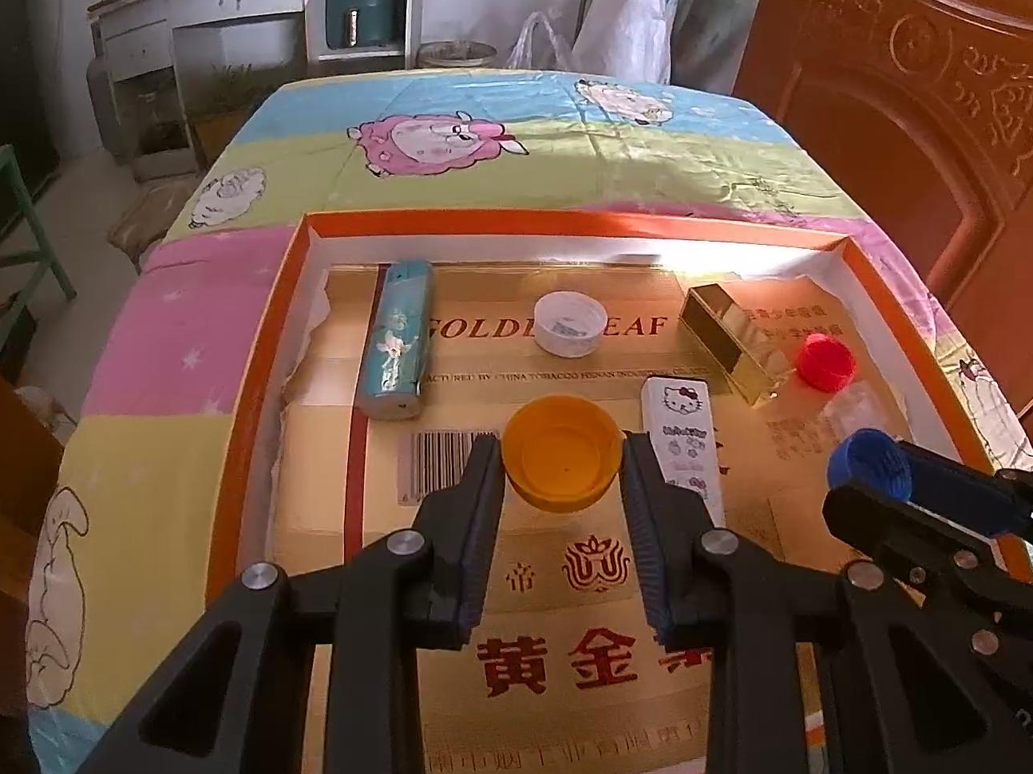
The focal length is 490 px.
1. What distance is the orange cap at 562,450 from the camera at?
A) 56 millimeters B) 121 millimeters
B
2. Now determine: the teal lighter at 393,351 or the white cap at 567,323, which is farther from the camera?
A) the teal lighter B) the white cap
B
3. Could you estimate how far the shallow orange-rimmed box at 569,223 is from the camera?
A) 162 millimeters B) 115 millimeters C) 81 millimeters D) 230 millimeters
D
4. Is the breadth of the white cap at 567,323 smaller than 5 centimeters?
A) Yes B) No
A
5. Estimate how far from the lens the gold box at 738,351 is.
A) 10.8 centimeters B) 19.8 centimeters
B
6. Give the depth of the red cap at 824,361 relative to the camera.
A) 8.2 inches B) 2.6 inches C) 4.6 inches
A
